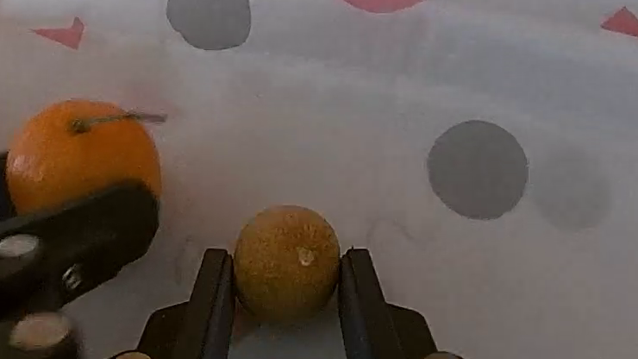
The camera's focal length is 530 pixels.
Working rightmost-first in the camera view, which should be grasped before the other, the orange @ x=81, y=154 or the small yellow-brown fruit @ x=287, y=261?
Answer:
The small yellow-brown fruit.
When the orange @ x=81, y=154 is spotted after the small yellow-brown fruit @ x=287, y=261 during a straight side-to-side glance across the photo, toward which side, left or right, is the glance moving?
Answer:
Left.
